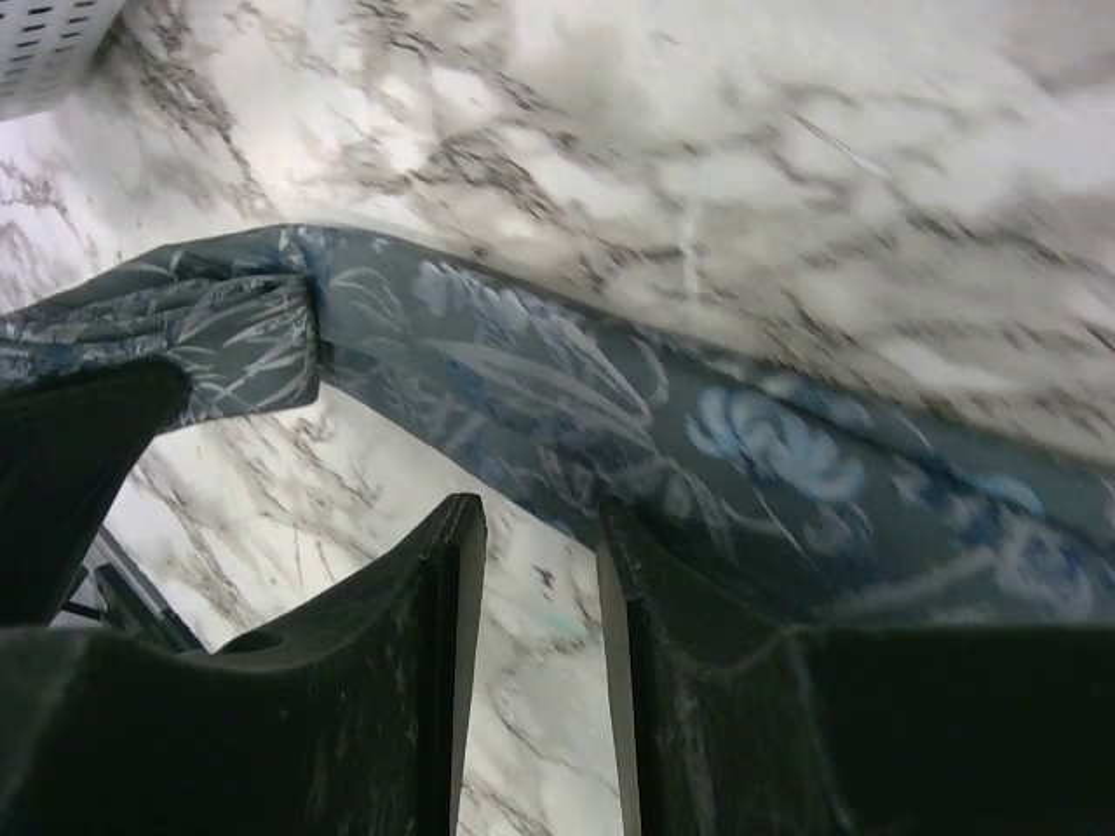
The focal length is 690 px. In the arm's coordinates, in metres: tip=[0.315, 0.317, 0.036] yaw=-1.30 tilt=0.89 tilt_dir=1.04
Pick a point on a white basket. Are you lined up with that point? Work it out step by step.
White basket: at (47, 35)
Spot straight below the gripper: (571, 496)
Error right in the picture ≈ -0.194 m
Error up in the picture ≈ 0.123 m
Picture right, in the arm's axes = (cos(yaw), sin(yaw)) = (cos(-1.30), sin(-1.30)) = (0.267, -0.964)
Picture up, in the arm's axes = (-sin(yaw), cos(yaw)) = (0.964, 0.267)
Move = error right × picture right + error up × picture up = -0.194 × (0.267, -0.964) + 0.123 × (0.964, 0.267) = (0.067, 0.220) m
New position = tip + move = (0.315, 0.317) + (0.067, 0.220) = (0.382, 0.537) m
Distance to move = √(0.067² + 0.220²) = 0.230 m
Lined up (within 0.02 m)? 0.230 ≥ 0.02, so no
